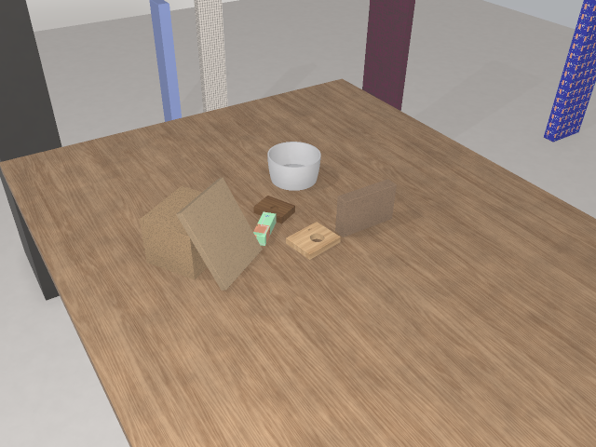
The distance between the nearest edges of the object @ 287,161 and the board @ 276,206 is 0.059 m.
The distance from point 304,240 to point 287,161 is 0.312 m.
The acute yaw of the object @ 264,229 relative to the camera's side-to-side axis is 77 deg.
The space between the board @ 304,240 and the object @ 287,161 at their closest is 0.141 m.
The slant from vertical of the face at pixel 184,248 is 0 deg.
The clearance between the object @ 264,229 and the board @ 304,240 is 0.038 m.
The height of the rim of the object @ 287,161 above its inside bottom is 0.056 m.
